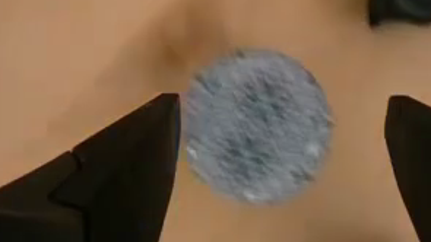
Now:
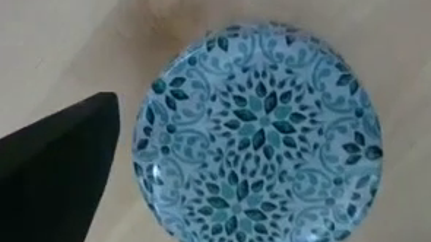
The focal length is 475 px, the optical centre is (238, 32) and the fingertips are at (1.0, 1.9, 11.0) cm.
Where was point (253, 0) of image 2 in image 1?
[235, 35]
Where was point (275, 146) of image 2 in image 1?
[270, 117]
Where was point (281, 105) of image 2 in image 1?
[274, 92]
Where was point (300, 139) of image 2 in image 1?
[285, 113]
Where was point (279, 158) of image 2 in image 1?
[273, 125]
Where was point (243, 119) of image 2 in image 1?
[252, 100]
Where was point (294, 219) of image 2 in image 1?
[281, 164]
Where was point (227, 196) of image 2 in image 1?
[239, 148]
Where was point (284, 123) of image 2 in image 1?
[276, 103]
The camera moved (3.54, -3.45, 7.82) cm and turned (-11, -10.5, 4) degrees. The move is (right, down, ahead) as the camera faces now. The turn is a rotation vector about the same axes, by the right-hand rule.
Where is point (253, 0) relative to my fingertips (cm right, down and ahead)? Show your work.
Same point in image 1: (235, 35)
Lens distortion: small
With the camera's turn undone = (235, 35) rotated by (11, 10.5, -4) degrees = (321, -61)
Disparity in x = 321 - 253 = 68 px
Pixels from centre = 321 - 238 = 83 px
Depth = (focal length * move right - pixels from centre * move ahead) / disparity = (475 * 3.54 - 83 * 7.82) / 68 = (1681.5 - 649.06) / 68 = 1032.44 / 68 = 15.2 cm
Right of the camera = (x - centre x) * depth / focal length = (253 - 238) * 15.2 / 475 = 0.5 cm
Down from the camera = (y - centre y) * depth / focal length = (0 - 32) * 15.2 / 475 = -1.0 cm
From the fingertips = (right, down, depth) - fingertips = (0.5, -1.0, 15.2) - (1.0, 1.9, 11.0) = (-0.5, -2.9, 4.2) cm
Would closing now pinch that exact spot? no
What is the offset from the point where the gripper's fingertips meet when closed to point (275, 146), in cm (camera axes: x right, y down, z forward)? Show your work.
Same point in image 1: (270, 117)
Lens distortion: small
With the camera's turn undone = (270, 117) rotated by (11, 10.5, -4) degrees = (361, 20)
Disparity in y = 20 - 146 = -126 px
Pixels from centre = 20 - 32 = -12 px
Depth = (focal length * move down - pixels from centre * move ahead) / disparity = (475 * (-3.45) - (-12) * 7.82) / (-126) = (-1638.75 - (-93.84)) / (-126) = -1544.91 / (-126) = 12.3 cm
Right of the camera = (x - centre x) * depth / focal length = (275 - 238) * 12.3 / 475 = 1.0 cm
Down from the camera = (y - centre y) * depth / focal length = (146 - 32) * 12.3 / 475 = 3.0 cm
From the fingertips = (right, down, depth) - fingertips = (1.0, 3.0, 12.3) - (1.0, 1.9, 11.0) = (0.0, 1.1, 1.3) cm
Would closing now pinch that exact spot? maybe
